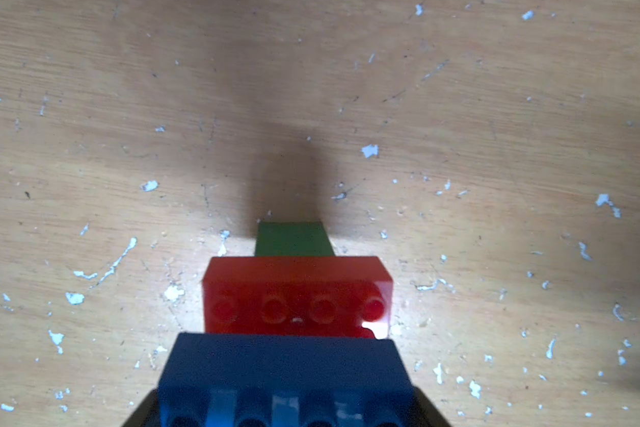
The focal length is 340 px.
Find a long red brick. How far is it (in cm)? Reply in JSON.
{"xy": [297, 297], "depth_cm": 10.8}
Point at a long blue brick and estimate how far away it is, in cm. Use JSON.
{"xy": [284, 407], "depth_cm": 8.4}
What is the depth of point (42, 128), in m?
0.151
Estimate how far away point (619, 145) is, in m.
0.159
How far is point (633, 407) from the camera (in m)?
0.204
